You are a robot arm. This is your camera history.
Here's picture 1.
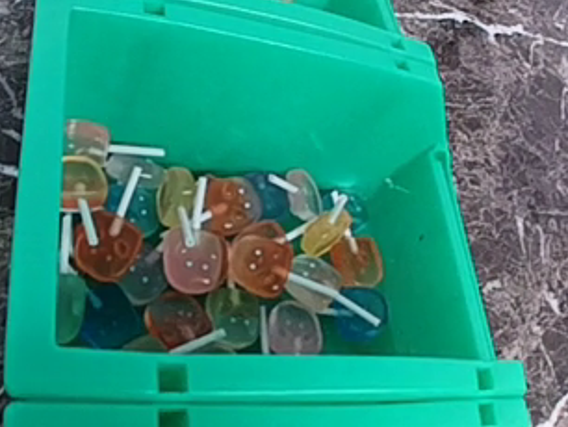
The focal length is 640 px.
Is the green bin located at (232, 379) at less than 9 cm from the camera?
no
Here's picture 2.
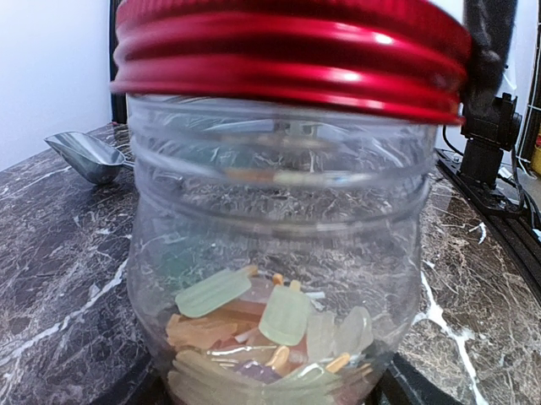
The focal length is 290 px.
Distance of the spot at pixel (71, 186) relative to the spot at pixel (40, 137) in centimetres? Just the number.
27.8
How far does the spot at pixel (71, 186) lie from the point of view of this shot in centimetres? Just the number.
30.3
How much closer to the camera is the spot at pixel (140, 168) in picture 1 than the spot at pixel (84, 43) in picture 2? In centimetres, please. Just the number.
28.0
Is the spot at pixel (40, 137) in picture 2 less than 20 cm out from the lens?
no
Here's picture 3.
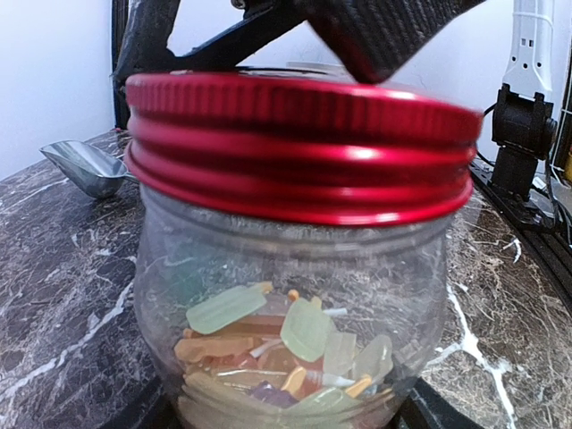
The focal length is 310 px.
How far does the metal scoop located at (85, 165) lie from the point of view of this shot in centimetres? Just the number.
27.0
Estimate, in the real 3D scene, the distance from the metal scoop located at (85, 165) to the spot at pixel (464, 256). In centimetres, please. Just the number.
37.2
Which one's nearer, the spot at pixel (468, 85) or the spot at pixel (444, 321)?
spot at pixel (444, 321)
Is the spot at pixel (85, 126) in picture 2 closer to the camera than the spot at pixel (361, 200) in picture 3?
no
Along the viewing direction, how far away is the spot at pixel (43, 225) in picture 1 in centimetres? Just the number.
13.4
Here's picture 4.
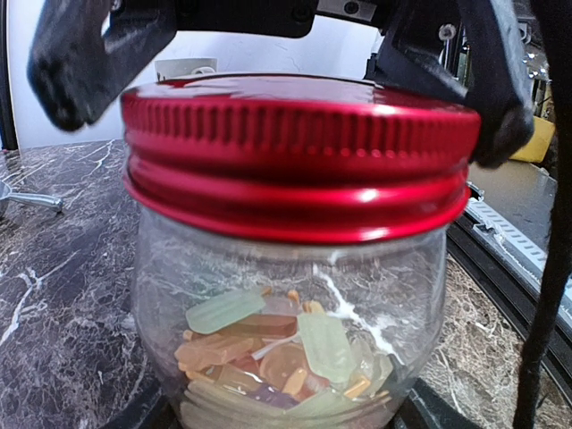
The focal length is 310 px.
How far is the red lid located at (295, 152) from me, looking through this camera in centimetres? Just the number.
3.9
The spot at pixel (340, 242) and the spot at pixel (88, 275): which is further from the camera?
spot at pixel (88, 275)
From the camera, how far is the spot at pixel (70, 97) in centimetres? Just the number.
3.6
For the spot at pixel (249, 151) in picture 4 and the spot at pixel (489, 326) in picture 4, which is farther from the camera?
spot at pixel (489, 326) in picture 4
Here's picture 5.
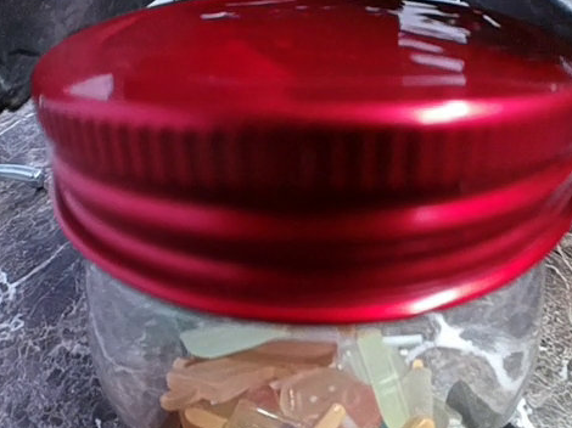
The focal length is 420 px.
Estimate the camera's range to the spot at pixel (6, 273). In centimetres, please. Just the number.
19.9
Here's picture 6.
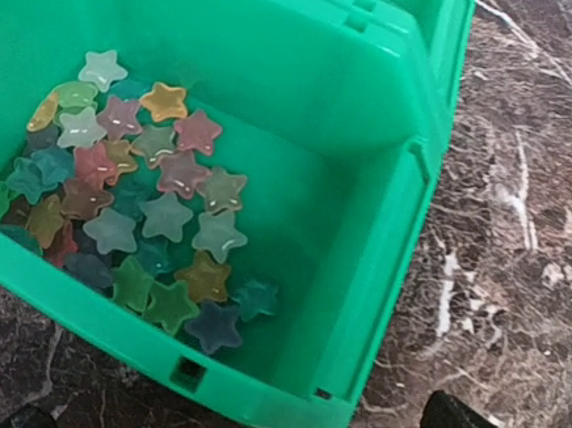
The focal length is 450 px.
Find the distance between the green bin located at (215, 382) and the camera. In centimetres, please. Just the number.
9.4
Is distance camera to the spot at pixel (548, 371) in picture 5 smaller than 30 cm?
yes
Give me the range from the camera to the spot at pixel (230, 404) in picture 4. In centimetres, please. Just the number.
5.6
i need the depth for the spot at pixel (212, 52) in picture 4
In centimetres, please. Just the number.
51.6
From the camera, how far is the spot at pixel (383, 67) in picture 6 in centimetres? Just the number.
13.8
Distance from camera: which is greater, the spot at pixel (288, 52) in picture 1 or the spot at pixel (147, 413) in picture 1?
spot at pixel (288, 52) in picture 1
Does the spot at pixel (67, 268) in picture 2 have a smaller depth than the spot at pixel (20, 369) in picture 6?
no
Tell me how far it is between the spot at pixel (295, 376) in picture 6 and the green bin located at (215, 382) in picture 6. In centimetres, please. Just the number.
5.7
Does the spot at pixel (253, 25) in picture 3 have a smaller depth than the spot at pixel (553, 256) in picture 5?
yes
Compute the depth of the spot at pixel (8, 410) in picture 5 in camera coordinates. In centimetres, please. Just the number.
13.0
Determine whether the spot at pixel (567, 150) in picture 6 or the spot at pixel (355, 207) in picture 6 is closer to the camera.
spot at pixel (355, 207) in picture 6
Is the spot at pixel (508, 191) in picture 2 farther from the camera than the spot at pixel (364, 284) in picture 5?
yes
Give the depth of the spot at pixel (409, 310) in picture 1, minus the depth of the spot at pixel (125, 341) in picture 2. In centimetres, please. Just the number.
11.3
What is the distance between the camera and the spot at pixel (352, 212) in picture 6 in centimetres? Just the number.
18.6
